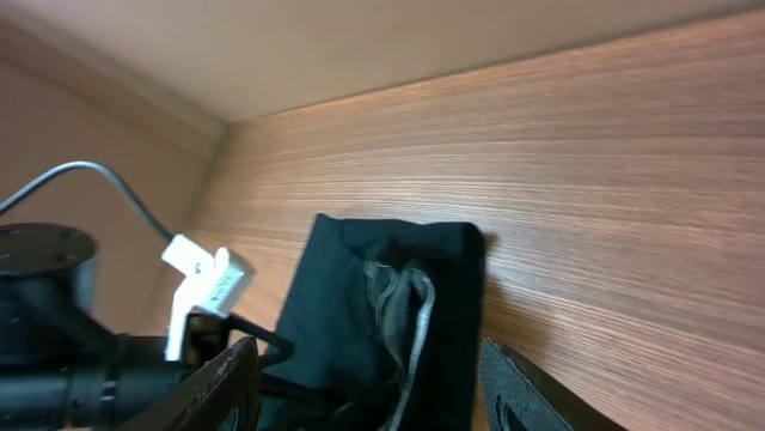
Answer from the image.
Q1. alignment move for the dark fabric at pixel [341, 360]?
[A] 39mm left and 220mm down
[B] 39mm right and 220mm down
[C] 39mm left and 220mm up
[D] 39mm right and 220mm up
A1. A

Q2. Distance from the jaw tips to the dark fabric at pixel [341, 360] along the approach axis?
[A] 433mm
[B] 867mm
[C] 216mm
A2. C

